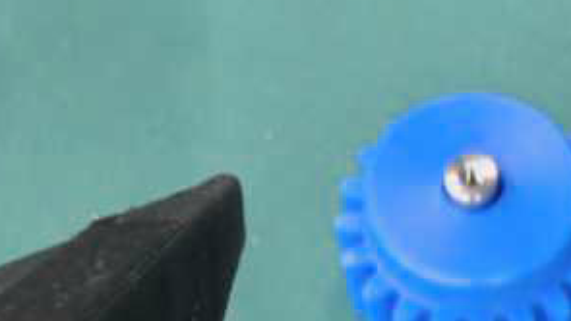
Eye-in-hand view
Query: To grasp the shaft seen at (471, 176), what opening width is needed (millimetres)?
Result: Approximately 12 mm
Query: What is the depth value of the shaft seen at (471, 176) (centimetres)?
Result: Approximately 27.8 cm
